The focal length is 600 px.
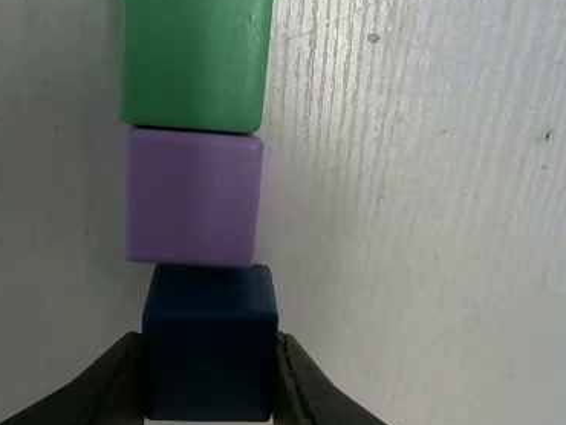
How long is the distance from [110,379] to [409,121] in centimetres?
10.1

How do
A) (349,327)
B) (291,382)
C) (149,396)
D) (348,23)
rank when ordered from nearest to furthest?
1. (291,382)
2. (149,396)
3. (348,23)
4. (349,327)

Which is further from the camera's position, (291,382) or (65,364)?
(65,364)

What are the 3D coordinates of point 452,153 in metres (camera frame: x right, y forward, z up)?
(0.045, 0.165, 0.015)

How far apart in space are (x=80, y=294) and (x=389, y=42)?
0.346 ft

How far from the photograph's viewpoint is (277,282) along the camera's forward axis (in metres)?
0.170

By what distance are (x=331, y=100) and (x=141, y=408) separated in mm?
89

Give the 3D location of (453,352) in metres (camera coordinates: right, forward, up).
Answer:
(0.052, 0.183, -0.043)

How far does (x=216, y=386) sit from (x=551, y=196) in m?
0.107

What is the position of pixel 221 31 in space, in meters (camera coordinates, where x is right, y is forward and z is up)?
(-0.012, 0.121, 0.035)

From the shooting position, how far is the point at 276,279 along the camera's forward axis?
0.169 m

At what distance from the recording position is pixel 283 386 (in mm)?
113

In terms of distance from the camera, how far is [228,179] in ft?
0.424

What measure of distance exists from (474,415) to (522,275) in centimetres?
4.9

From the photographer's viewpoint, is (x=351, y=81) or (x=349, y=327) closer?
(x=351, y=81)

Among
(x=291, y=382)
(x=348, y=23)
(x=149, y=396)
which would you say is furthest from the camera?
(x=348, y=23)

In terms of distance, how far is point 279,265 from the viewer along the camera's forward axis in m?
0.168

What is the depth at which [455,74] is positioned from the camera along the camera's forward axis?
160mm

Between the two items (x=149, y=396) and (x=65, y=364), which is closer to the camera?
(x=149, y=396)

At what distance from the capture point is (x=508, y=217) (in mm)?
172

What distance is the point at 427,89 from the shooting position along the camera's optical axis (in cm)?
16.0

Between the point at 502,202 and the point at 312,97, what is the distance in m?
0.061

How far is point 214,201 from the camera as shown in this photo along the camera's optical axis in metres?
0.130
